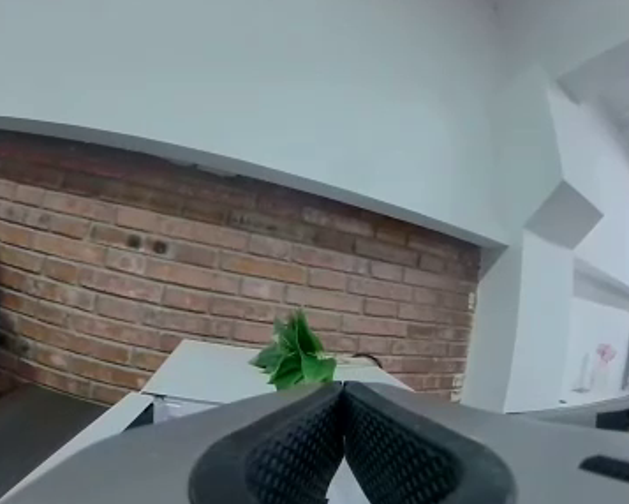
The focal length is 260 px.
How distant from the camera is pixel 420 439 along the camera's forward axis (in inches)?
2.46

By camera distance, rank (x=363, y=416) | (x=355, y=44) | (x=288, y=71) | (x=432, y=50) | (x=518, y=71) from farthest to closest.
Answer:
(x=518, y=71), (x=432, y=50), (x=355, y=44), (x=288, y=71), (x=363, y=416)

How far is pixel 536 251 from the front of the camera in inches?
29.57

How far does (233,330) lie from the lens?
659mm

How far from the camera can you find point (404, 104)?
72.3 cm

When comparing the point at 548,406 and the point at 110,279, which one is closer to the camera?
the point at 110,279

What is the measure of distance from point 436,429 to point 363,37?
99.7 centimetres

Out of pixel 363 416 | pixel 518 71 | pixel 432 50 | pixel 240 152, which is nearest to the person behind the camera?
pixel 363 416

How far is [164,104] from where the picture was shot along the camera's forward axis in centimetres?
54.2

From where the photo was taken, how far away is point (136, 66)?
0.528 m

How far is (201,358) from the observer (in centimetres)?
43.1

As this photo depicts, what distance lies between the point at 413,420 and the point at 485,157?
100.7 centimetres

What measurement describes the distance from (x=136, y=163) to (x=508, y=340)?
122.9cm

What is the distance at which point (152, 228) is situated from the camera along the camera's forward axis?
2.071 ft

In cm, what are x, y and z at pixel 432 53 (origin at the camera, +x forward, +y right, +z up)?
(79.4, 42.1, 74.5)

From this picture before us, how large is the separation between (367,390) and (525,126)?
3.746 feet

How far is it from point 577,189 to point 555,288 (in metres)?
0.380

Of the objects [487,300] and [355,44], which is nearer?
[355,44]

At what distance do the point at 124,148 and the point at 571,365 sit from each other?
88.89 inches

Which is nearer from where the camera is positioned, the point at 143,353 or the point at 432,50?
the point at 143,353

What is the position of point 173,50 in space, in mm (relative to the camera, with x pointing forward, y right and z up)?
(555, -373, 516)

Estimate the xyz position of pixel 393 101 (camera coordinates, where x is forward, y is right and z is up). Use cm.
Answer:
(71.2, 23.0, 45.5)

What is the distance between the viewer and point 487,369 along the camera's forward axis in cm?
75.9
